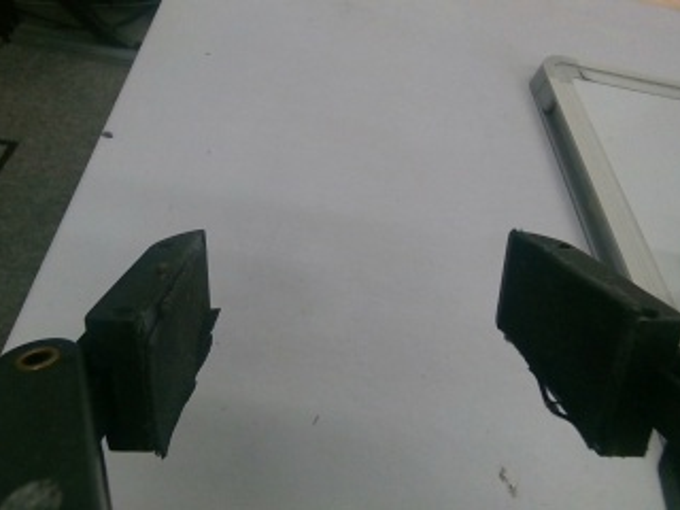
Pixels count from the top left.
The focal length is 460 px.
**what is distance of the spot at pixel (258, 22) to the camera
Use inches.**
9.9

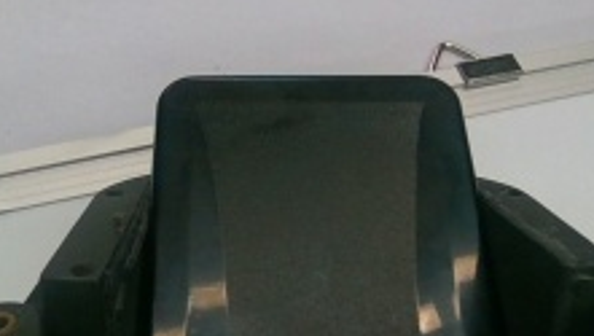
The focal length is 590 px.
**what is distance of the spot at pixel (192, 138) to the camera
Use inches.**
3.5

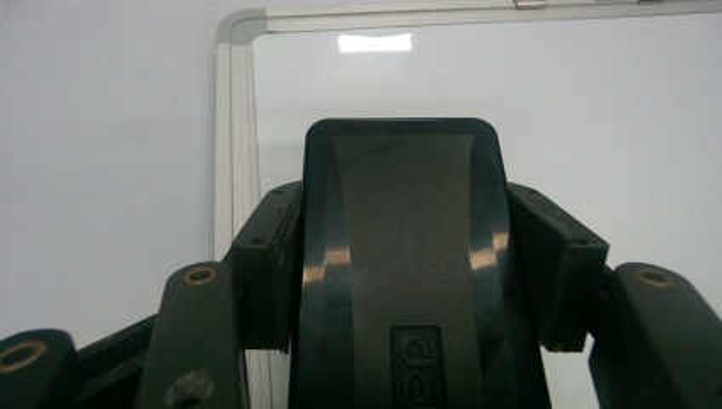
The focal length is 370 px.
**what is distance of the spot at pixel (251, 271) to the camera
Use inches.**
2.7

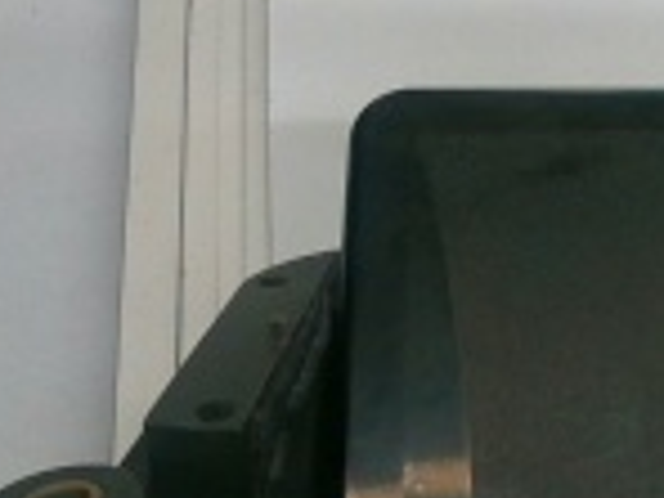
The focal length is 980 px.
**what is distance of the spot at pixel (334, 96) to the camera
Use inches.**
5.4

